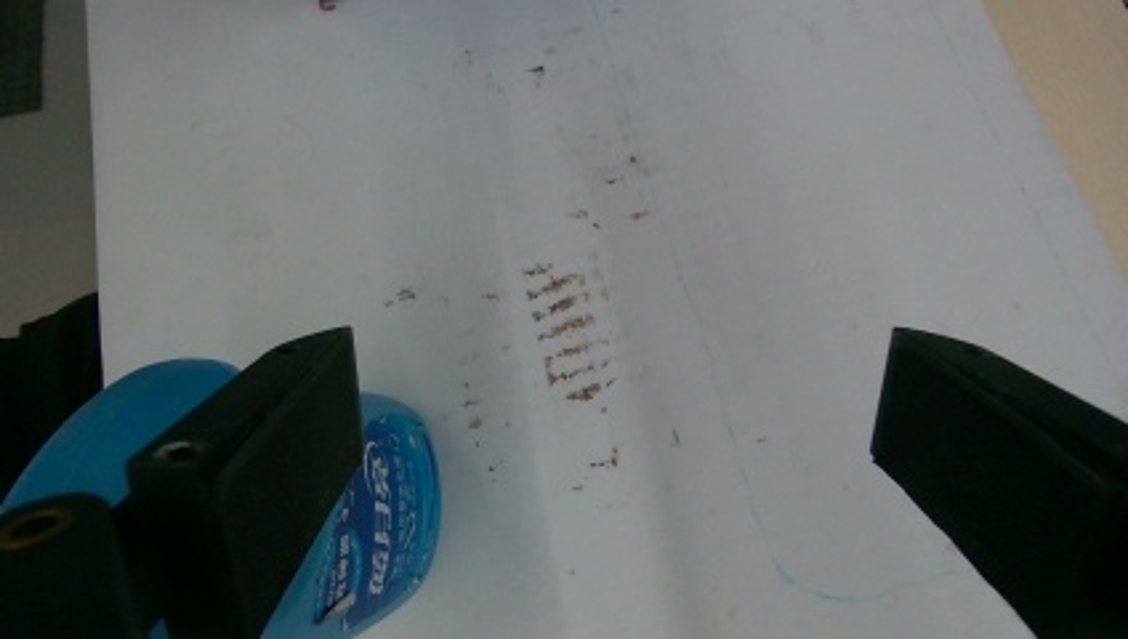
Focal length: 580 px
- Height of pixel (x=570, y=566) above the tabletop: 0.0 cm
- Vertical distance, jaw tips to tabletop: 16.6 cm
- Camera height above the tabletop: 27.7 cm
